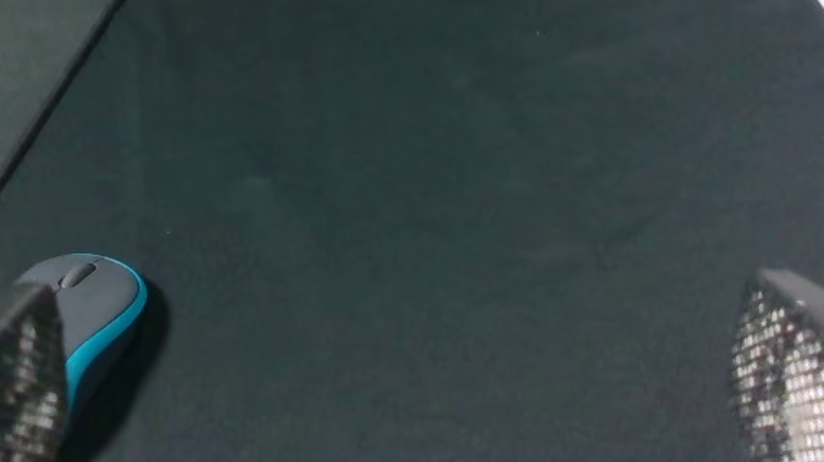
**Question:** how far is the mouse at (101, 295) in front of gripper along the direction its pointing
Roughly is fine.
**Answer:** ~9 inches.

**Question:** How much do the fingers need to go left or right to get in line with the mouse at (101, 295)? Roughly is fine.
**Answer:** Left by 5 inches.

